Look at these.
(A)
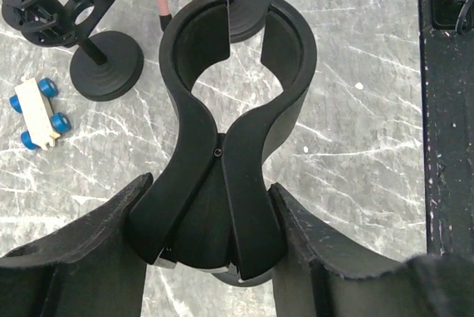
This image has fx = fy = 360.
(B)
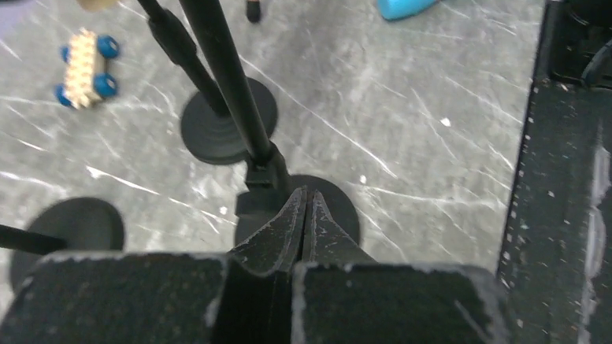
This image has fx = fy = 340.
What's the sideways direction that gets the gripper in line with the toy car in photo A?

left

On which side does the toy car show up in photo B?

left

